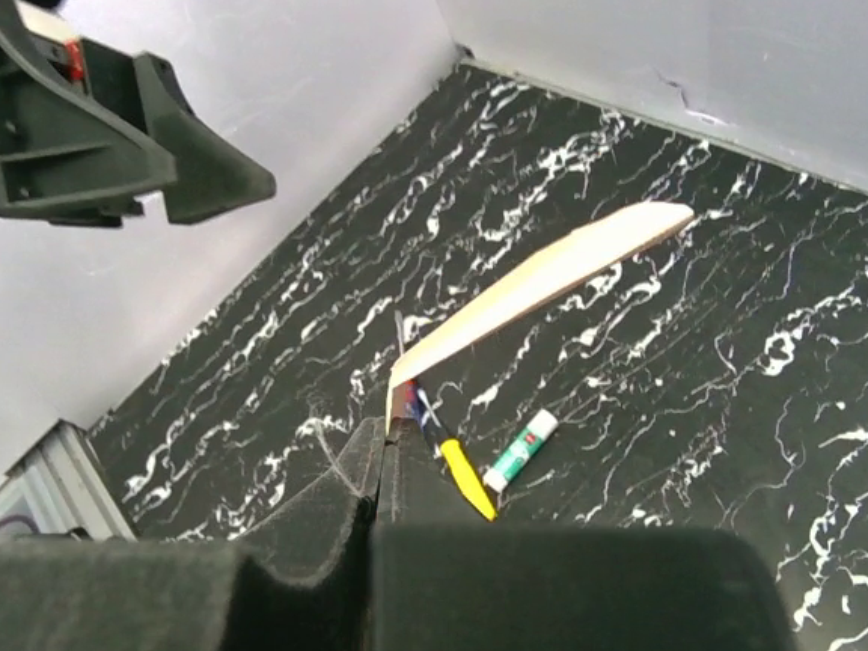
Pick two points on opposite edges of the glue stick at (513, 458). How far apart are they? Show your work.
True span ≈ 8.3 cm
Opposite edges: (489, 487), (550, 415)
Span in the image = √((550 − 489)² + (487 − 415)²) = 94 px
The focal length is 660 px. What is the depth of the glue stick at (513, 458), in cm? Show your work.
Depth = focal length × true span ÷ span in the image = 660 × 8.3 ÷ 94 = 58.3 cm
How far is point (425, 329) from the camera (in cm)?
69.3
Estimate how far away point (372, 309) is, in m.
0.734
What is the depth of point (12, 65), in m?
0.284
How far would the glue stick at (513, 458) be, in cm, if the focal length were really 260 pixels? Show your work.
Depth = focal length × true span ÷ span in the image = 260 × 8.3 ÷ 94 = 23.0 cm
